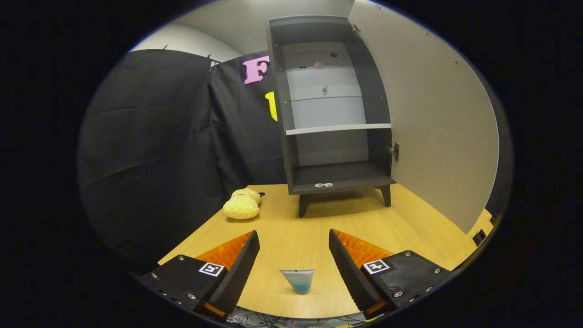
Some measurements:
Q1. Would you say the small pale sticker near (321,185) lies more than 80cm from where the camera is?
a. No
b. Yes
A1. a.

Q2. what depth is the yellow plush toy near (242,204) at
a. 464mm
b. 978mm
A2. a.

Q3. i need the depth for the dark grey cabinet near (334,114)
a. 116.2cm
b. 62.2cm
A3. b.

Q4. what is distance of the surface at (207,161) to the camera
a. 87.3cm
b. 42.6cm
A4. a.

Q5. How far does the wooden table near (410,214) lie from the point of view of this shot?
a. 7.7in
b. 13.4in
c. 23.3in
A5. b.

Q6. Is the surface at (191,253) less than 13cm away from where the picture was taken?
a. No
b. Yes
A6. a.

